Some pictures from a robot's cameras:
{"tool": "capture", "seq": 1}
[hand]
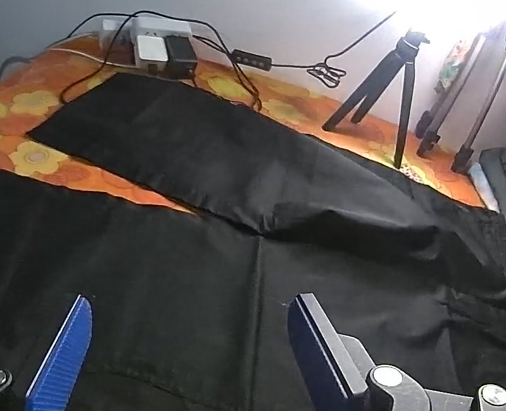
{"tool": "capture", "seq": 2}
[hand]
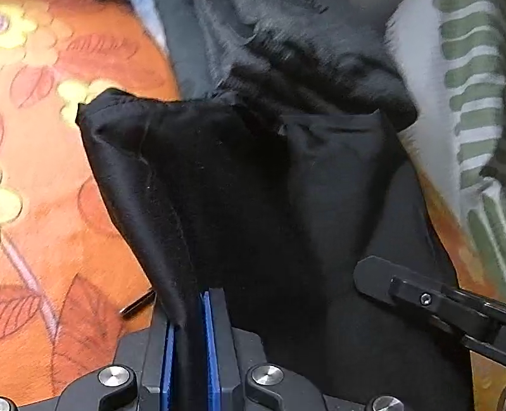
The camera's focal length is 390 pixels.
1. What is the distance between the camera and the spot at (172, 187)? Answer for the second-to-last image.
370 mm.
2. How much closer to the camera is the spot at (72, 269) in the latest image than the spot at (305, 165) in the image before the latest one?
263 mm.
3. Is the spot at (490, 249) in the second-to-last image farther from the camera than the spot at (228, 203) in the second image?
Yes.
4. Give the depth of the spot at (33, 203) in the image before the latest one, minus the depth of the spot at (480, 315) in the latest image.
162 mm.
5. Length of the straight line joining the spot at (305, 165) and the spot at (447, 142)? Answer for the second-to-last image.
409 mm.
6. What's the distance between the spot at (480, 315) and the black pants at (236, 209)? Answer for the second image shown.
113 mm.
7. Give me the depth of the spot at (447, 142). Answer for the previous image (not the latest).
679 mm.
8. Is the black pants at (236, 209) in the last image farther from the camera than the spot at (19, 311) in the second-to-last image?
No.
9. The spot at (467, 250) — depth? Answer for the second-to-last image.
390 mm.
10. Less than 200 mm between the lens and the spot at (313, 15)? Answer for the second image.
No.
